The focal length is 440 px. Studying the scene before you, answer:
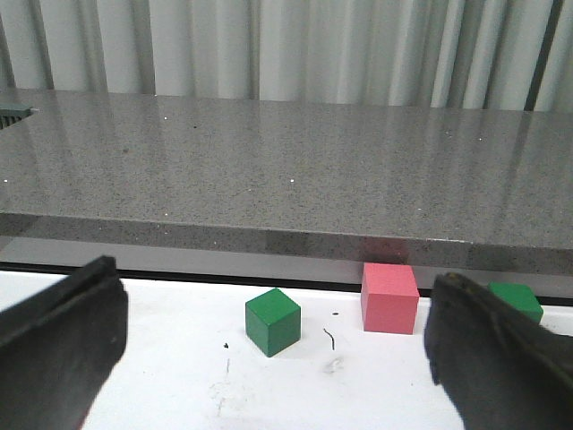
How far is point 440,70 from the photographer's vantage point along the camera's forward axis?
1087mm

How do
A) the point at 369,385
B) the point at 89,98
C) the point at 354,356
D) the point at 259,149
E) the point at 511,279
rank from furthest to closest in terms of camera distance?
the point at 89,98 > the point at 259,149 > the point at 511,279 > the point at 354,356 > the point at 369,385

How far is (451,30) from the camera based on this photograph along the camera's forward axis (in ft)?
3.405

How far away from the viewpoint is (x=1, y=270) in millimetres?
644

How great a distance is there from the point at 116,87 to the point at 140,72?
73 millimetres

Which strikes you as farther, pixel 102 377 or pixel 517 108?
pixel 517 108

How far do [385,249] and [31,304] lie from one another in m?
0.532

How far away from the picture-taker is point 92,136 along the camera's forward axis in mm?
880

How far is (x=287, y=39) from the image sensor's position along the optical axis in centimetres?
107.4

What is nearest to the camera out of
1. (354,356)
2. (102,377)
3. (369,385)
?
(102,377)

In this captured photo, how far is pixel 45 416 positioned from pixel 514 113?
118.2cm

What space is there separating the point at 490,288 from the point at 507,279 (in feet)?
0.159

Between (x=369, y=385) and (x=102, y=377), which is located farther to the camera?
(x=369, y=385)

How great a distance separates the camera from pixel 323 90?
3.786 ft

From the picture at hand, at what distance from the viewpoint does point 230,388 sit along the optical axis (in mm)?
471

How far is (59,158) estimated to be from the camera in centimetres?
78.0

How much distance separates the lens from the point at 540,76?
107.8 centimetres

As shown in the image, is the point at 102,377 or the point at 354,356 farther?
the point at 354,356

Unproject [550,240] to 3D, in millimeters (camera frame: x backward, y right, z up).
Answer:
(-562, 334, -58)

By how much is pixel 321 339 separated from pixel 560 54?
0.926 meters

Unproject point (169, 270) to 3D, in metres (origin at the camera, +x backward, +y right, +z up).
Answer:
(-0.632, -0.169, -0.109)

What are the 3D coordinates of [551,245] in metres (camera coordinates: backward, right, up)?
(-0.554, 0.331, -0.062)

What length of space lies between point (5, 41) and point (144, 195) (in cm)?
83.8
